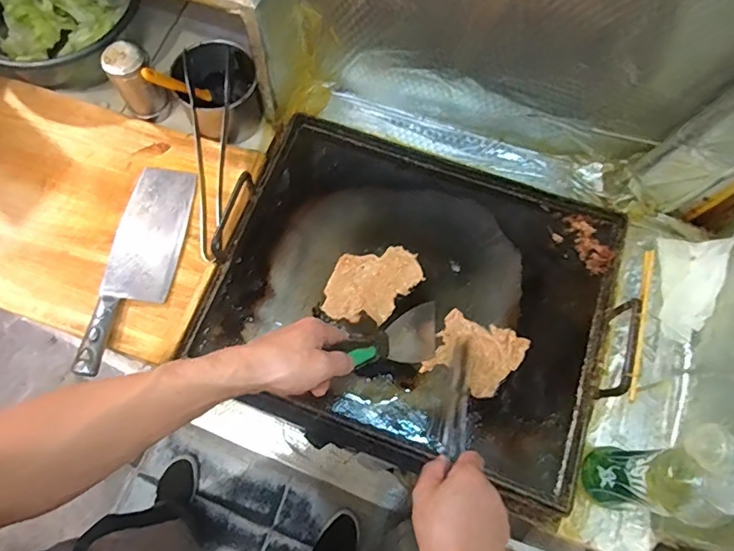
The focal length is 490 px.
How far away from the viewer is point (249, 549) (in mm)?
1122

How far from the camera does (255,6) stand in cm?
53.7

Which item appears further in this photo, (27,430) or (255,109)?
(255,109)

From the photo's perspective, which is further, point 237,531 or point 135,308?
point 237,531

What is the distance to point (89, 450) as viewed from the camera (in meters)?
0.346

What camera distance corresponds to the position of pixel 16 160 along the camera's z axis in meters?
0.643

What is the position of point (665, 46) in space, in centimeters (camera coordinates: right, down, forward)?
(31.2, -24.2, 53.3)

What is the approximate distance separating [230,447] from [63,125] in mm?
835

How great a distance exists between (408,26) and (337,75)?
14.3 cm

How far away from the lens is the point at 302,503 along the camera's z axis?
115.9cm

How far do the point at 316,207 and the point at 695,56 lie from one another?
1.514 ft

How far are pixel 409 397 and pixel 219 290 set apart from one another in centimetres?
27.8

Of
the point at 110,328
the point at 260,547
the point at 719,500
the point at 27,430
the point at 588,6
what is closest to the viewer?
the point at 27,430

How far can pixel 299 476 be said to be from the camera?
1.189 meters

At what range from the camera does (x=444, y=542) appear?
0.417 metres

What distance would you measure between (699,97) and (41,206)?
813mm

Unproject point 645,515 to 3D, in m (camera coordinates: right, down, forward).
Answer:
(0.320, 0.278, 0.584)

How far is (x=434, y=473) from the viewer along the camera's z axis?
1.587ft

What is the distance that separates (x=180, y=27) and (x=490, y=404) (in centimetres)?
73.3

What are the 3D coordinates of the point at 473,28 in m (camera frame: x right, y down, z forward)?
(0.125, -0.295, 0.590)

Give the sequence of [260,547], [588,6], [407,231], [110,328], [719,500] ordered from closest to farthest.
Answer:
[719,500], [588,6], [110,328], [407,231], [260,547]

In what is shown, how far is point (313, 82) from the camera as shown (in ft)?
2.448

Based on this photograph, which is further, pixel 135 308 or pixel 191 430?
pixel 191 430
